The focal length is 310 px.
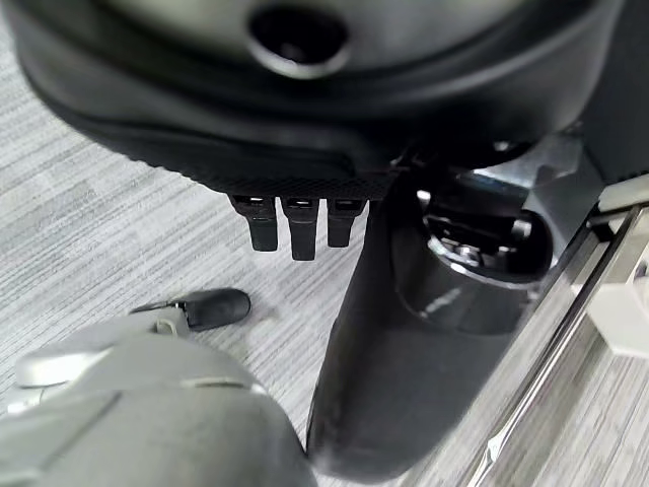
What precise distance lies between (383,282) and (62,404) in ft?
0.49

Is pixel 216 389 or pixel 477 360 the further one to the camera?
pixel 216 389

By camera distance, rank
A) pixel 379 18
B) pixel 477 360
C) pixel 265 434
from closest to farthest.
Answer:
pixel 379 18 → pixel 477 360 → pixel 265 434

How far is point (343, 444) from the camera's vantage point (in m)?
0.09

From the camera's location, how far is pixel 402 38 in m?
0.04

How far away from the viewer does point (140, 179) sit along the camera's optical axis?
1.866ft

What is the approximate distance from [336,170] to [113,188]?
637 millimetres

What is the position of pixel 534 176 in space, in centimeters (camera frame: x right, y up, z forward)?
(4.0, 1.6, 6.3)

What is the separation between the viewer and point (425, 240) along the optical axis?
2.38 inches

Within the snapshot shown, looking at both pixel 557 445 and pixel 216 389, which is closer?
pixel 216 389

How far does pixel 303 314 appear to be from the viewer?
65.0cm

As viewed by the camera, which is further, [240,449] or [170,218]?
[170,218]

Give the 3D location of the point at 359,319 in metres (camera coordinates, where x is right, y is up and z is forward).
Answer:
(0.005, -0.015, 0.075)

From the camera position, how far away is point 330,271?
0.68 metres

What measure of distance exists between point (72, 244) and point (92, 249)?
0.03 m

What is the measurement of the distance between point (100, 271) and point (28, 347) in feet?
0.50

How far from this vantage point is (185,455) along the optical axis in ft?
0.36

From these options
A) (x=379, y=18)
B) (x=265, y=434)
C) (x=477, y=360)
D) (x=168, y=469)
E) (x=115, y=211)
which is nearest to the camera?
(x=379, y=18)

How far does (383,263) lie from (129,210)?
2.072ft

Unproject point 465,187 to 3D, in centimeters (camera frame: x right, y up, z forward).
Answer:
(2.7, 1.5, 6.6)

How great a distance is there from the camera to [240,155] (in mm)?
65

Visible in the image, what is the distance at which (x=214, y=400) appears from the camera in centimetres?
10.1

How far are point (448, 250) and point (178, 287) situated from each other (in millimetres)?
605
